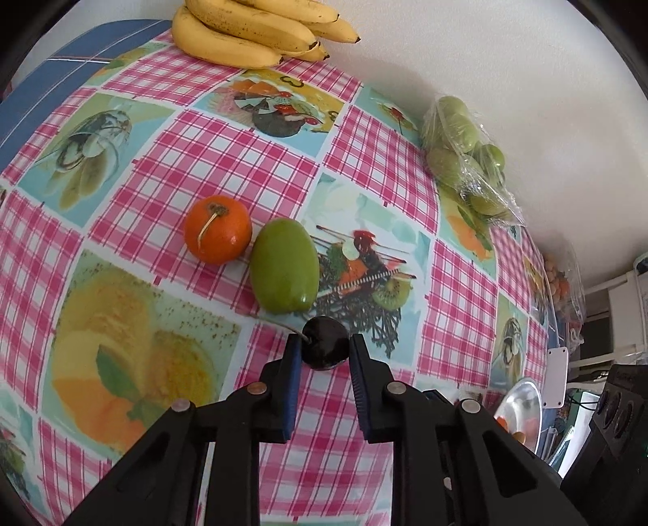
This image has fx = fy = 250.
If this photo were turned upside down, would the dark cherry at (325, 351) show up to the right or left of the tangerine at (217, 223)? Left.
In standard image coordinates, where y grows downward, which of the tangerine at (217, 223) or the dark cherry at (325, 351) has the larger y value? The dark cherry.
